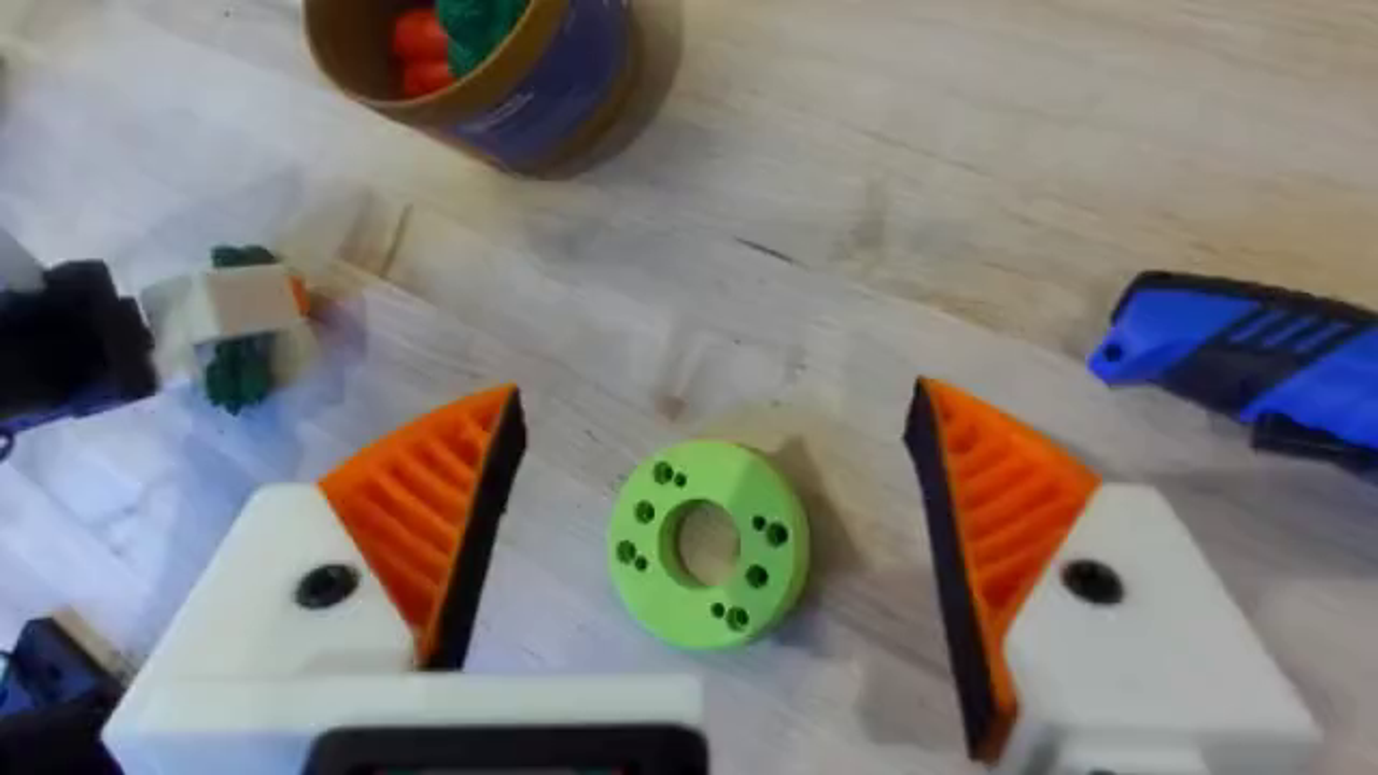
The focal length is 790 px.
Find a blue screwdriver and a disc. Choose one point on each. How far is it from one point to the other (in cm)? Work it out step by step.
Blue screwdriver: at (1245, 360), depth ≈ 25.4 cm
Disc: at (707, 545), depth ≈ 35.1 cm
Difference in the image plane ≈ 19.1 cm
Depth difference = 35.1 - 25.4 = 9.7 cm
Distance = √(difference in the image plane² + depth difference²) = √(19.1² + 9.7²) = 21.4 cm
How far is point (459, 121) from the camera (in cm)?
34.7
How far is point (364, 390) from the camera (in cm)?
44.4
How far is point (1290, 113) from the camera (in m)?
0.302
